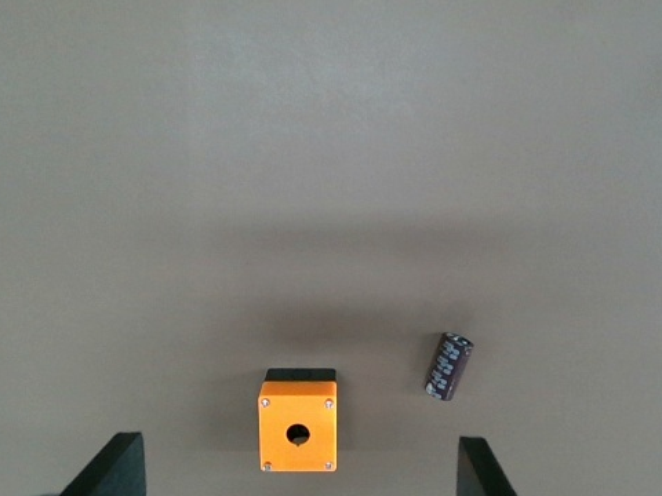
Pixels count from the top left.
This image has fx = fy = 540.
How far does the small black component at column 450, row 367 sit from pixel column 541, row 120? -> Approx. 25.0 centimetres.
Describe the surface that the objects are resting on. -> It is a plain, smooth grey surface.
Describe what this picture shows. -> An orange and black box with a round hole in its face sits near a small dark cylindrical capacitor on a plain grey surface, with two dark gripper fingers at the bottom edge.
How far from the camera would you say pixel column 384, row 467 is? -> Approx. 56.8 centimetres.
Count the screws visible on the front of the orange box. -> There are four screws.
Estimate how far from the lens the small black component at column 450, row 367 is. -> Approx. 51.8 centimetres.
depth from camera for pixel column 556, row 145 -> Approx. 49.9 centimetres.
